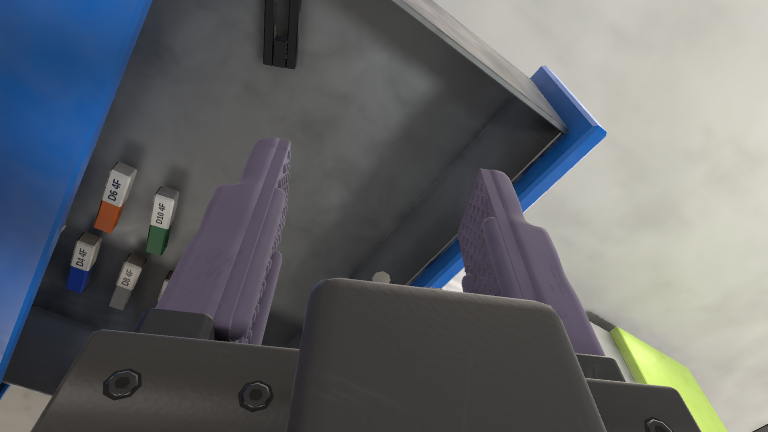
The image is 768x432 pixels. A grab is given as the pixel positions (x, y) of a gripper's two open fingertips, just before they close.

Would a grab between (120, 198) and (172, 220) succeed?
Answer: No

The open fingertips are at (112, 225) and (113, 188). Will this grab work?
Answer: No

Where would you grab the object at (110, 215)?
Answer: [[97, 187], [137, 203]]

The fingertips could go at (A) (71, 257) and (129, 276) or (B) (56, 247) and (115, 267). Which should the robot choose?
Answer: B

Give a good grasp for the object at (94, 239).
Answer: [[66, 253], [104, 266]]

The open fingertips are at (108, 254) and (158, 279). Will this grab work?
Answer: Yes

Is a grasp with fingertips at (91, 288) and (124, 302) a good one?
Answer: No

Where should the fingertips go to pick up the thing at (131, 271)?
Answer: [[111, 272], [146, 285]]

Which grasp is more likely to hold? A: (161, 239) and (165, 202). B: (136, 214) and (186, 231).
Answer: B

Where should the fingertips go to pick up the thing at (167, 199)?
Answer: [[144, 212], [182, 224]]

